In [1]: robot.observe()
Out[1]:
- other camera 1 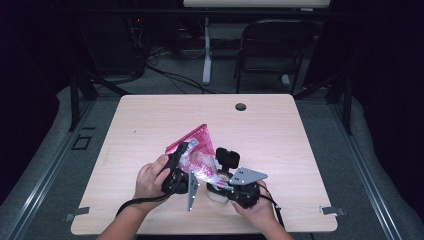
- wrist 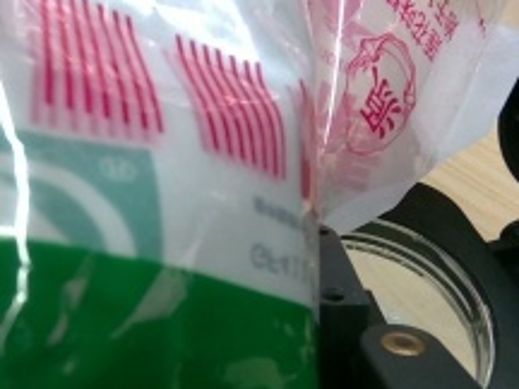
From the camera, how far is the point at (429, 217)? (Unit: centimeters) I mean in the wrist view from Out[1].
12.9 cm
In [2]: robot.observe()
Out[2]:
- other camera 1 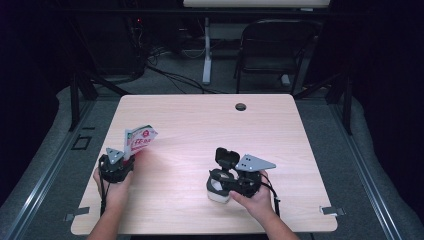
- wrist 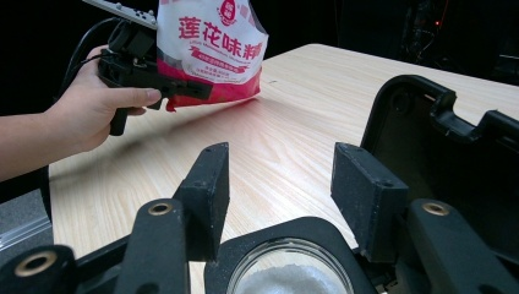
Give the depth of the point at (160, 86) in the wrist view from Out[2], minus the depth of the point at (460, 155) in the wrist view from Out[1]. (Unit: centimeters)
5.0 cm
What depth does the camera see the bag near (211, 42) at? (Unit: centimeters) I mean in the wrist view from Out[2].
31.7 cm
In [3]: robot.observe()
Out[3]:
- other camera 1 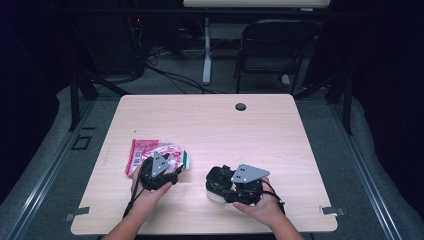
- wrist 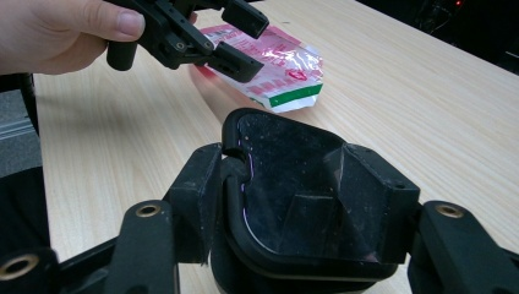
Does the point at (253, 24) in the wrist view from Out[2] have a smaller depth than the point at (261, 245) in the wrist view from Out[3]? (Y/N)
N
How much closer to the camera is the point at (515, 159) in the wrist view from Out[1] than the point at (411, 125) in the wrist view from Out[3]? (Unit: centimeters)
17.1 cm
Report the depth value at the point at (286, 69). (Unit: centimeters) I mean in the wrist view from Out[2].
54.7 cm
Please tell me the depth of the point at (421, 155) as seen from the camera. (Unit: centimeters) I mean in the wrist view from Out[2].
9.9 cm
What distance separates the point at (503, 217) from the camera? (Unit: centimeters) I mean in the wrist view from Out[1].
24.1 cm
